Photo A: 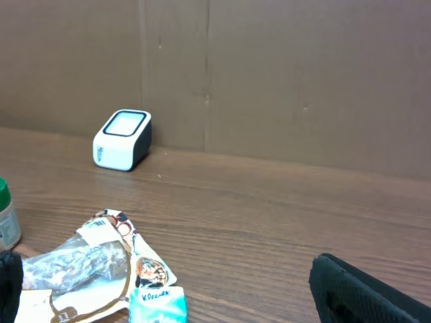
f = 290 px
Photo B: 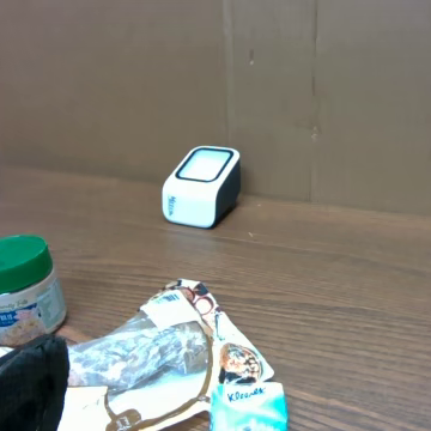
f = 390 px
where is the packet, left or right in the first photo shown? left
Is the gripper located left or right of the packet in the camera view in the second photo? right
